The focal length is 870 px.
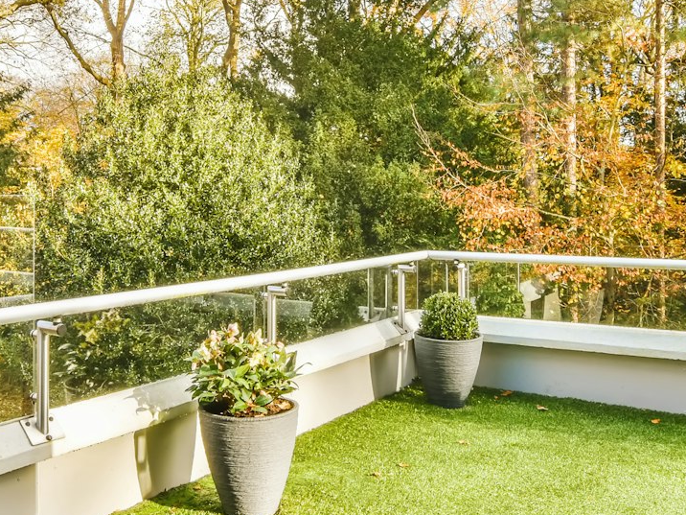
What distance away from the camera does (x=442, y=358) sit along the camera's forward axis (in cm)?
556

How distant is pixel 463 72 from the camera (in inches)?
476

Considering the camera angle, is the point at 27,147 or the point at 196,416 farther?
the point at 27,147

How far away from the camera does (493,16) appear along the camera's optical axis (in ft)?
40.1

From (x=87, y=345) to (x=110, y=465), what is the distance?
1.80 feet

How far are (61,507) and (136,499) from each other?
0.42m

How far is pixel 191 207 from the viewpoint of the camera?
27.9 feet

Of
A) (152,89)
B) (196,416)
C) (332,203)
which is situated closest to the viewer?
(196,416)

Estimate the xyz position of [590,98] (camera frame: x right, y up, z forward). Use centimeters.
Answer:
(329, 217, 1182)

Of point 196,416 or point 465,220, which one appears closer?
point 196,416

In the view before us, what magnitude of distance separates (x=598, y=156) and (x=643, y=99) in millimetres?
1194

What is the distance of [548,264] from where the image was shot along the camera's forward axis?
6.06 meters

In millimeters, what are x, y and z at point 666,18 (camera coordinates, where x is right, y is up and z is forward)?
(3940, 2960, 10803)

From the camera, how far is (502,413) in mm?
5569

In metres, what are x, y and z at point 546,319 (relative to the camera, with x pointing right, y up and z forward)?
(1.37, -0.40, 6.13)

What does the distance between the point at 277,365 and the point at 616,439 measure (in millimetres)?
2270

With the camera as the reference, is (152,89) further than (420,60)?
No

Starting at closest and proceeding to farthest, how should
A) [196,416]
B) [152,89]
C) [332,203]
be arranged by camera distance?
[196,416], [152,89], [332,203]

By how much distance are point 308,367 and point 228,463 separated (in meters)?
1.13

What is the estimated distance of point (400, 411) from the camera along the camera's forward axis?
219 inches

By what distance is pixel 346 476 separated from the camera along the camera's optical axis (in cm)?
439

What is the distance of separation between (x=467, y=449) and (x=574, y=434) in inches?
28.4

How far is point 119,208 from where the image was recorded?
832 centimetres
